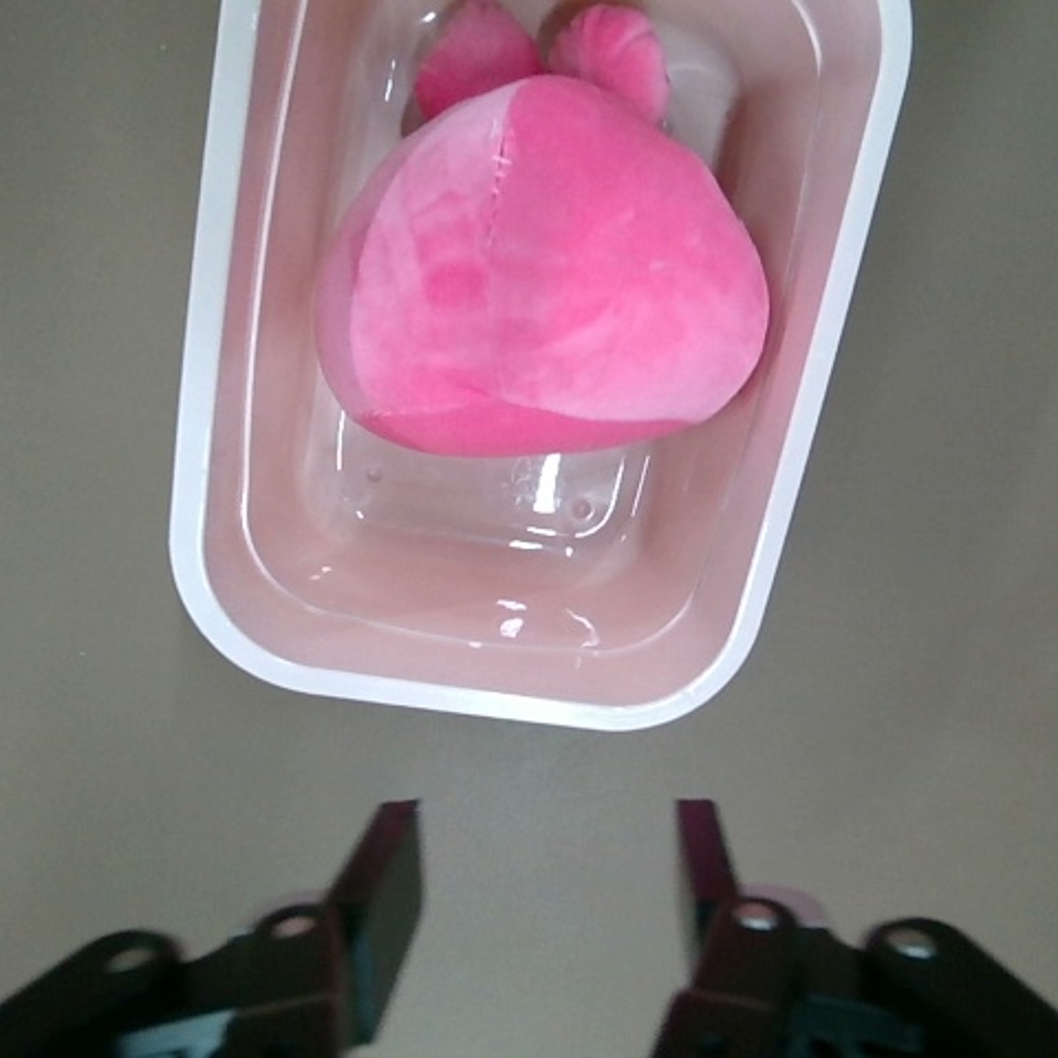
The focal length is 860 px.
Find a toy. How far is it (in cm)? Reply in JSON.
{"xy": [541, 281], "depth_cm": 30.4}
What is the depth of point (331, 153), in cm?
41.1
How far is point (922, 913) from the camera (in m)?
0.601
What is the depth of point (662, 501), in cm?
45.9
